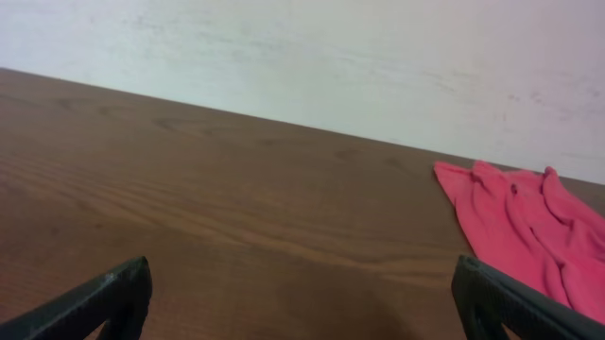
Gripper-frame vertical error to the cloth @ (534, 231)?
6.4in down
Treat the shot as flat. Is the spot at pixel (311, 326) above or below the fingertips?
below
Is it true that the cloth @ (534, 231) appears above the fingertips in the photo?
yes
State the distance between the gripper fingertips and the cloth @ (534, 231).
16.4in
